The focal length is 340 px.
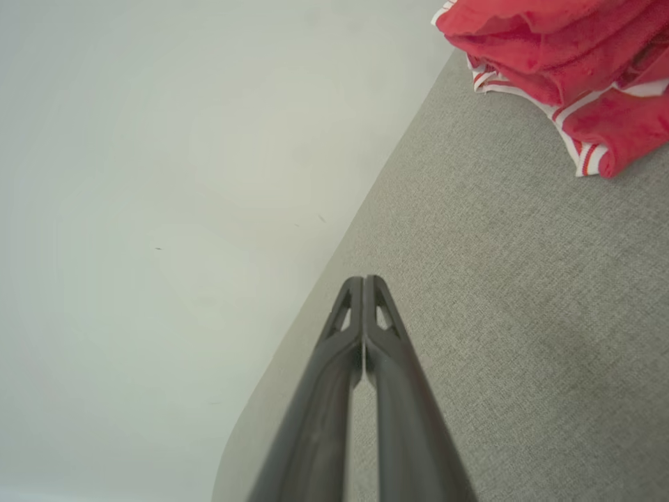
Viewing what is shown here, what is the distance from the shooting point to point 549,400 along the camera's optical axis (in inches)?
5.57

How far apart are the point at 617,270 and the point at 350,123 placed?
1.599 feet

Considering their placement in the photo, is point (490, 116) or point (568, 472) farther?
point (490, 116)

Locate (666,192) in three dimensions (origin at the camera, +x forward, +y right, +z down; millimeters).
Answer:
(130, 143, -26)

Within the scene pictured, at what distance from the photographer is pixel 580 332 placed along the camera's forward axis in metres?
0.14

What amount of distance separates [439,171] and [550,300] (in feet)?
0.64

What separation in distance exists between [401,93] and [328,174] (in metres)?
0.18

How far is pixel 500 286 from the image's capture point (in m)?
0.19

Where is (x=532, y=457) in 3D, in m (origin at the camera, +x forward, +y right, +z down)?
(0.138, 0.090, 0.095)

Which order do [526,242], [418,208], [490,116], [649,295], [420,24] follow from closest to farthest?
[649,295] < [526,242] < [490,116] < [418,208] < [420,24]

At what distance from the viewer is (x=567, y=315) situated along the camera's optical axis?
14.9 centimetres

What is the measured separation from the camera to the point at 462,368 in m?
0.19

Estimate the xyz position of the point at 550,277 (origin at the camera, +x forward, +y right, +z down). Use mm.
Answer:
(164, 112, 13)

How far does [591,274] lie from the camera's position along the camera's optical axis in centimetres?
14.6

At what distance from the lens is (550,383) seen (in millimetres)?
144

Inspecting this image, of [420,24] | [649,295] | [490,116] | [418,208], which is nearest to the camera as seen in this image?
[649,295]

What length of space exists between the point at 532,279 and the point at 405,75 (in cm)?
48.8

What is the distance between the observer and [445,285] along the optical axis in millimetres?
242

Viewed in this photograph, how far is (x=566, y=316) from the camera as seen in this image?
5.87 inches

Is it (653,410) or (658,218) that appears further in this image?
(658,218)

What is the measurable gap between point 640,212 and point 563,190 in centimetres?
4.7

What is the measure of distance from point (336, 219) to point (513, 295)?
1.518ft

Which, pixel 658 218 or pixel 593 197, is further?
pixel 593 197
